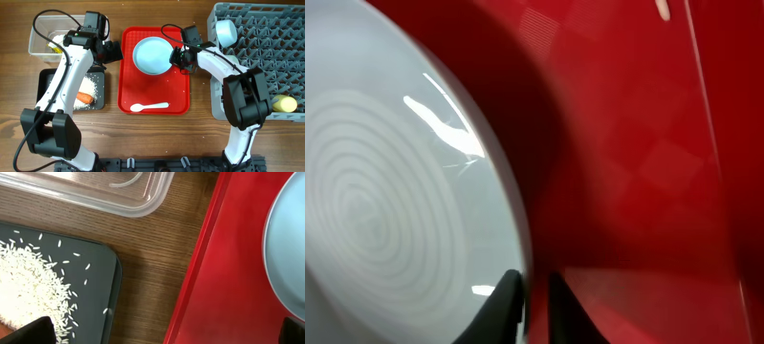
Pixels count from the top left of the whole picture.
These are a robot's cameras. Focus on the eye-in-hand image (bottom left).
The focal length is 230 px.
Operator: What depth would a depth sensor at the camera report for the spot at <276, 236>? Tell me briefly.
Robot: 22.4 centimeters or so.
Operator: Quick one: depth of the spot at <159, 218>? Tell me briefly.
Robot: Close to 23.0 centimeters.
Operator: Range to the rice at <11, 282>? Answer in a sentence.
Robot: I'd say 23.4 centimeters.
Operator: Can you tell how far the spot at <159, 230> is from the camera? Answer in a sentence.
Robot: It's about 23.3 centimeters away.
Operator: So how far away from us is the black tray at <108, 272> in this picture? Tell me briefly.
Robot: Looks like 23.7 centimeters.
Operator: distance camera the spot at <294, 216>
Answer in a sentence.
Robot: Its depth is about 22.4 centimeters.
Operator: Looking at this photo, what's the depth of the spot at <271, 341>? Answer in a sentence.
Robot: That's 25.6 centimeters.
